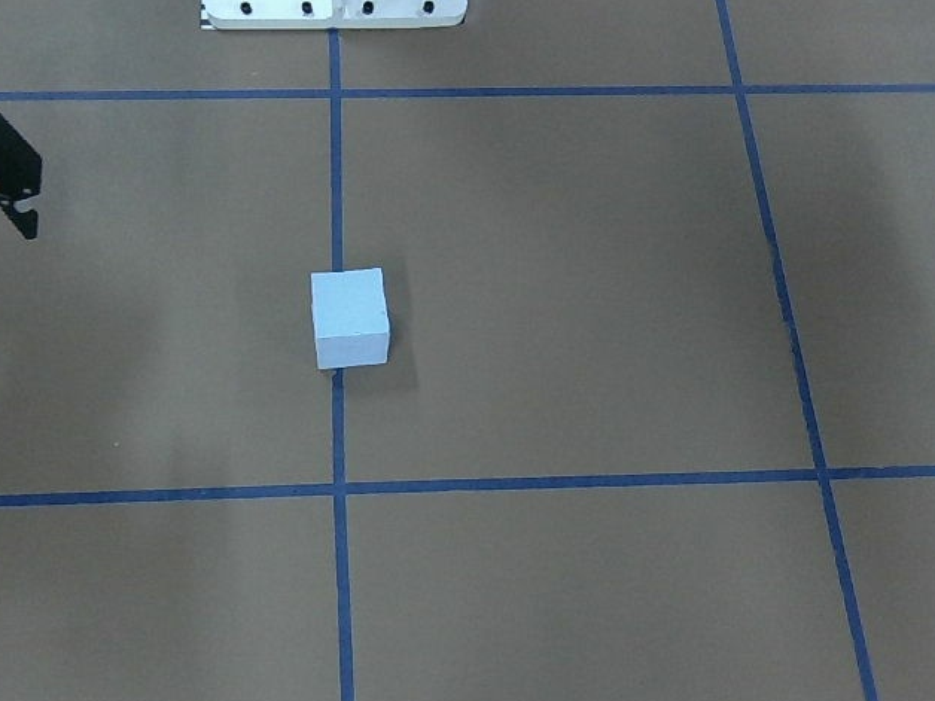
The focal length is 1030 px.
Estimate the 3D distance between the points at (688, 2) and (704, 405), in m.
0.455
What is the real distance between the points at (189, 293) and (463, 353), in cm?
24.4
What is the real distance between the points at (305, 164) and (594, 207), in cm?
27.3
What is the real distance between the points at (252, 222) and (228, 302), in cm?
8.4
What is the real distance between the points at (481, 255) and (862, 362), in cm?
34.9
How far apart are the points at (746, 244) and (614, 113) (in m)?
0.184
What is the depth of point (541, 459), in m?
0.852
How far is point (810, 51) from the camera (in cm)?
105.0
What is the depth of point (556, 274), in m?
0.927
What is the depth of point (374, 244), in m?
0.929
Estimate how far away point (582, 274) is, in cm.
92.7
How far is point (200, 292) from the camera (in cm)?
90.0
